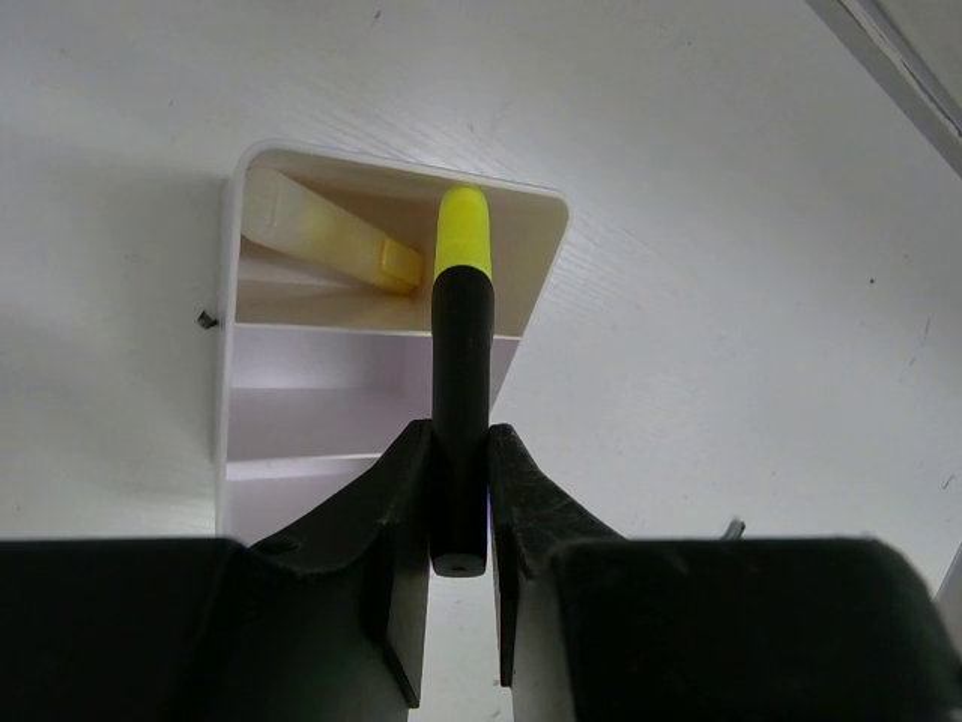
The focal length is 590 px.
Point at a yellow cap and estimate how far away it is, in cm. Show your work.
Pixel: (462, 217)
Edge pixels: (438, 232), (489, 232)
Size in pixels = 489 - 438 = 51 px
True size ≈ 1.4 cm
Distance from the camera = focal length * true size / size in pixels = 590 * 1.4 / 51 = 16.2 cm
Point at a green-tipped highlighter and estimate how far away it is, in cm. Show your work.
Pixel: (462, 300)
Edge pixels: (433, 381), (488, 381)
Size in pixels = 488 - 433 = 55 px
True size ≈ 1.3 cm
Distance from the camera = focal length * true size / size in pixels = 590 * 1.3 / 55 = 13.9 cm
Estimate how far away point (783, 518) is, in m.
0.499
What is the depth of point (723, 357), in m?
0.418
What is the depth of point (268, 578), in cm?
4.2
